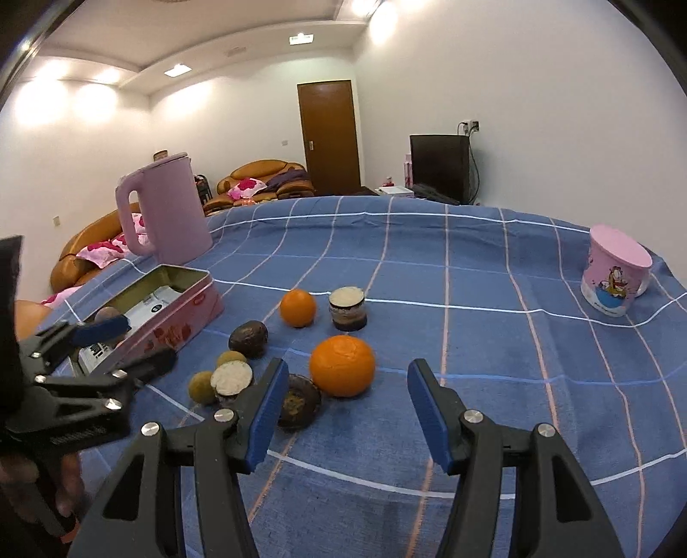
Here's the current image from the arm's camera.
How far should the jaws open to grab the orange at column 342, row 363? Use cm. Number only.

4.6

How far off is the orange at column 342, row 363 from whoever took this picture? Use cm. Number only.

17.1

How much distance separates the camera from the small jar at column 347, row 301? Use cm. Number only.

23.7

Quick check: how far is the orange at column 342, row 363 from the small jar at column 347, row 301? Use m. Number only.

0.077

